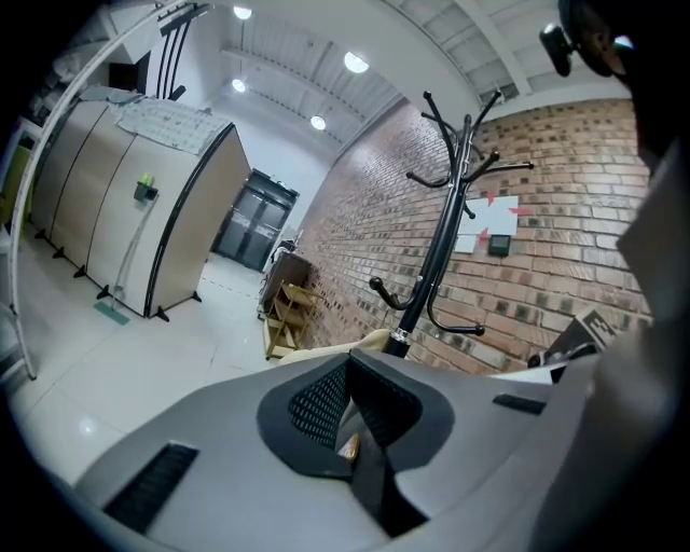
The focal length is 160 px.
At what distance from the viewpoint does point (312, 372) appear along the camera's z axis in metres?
0.079

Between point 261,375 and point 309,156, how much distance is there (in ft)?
19.875

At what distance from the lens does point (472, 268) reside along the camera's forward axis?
57.2 cm

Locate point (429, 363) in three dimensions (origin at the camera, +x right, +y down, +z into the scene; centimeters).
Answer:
(33.4, 36.2, 56.8)

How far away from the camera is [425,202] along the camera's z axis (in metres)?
0.938

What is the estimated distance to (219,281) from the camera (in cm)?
242.8

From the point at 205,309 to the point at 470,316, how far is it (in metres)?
2.313

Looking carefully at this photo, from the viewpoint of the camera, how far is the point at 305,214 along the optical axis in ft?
15.898

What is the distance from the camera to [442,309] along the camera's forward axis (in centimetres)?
62.2

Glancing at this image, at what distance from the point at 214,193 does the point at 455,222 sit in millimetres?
1792

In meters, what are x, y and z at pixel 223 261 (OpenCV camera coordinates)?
(-3.304, -0.353, 3.759)

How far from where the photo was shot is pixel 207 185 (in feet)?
3.298

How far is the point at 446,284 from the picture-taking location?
2.122 ft

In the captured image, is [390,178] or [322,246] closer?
[390,178]

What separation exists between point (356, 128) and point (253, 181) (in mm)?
3427

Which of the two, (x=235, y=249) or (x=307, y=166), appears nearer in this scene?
(x=235, y=249)

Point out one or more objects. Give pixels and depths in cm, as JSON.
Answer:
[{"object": "coat rack", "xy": [432, 268], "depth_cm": 30.3}]

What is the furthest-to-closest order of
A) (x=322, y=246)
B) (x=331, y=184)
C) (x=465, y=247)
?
(x=331, y=184) > (x=322, y=246) > (x=465, y=247)
